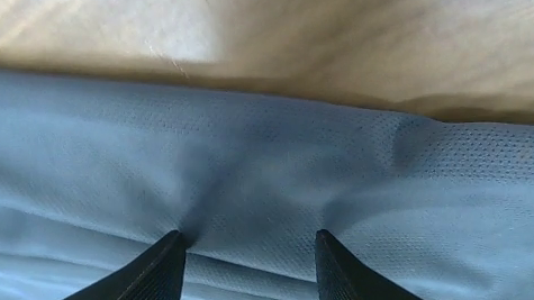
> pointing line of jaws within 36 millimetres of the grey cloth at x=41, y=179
No.
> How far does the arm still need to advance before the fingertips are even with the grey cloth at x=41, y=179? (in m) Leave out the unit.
0.023
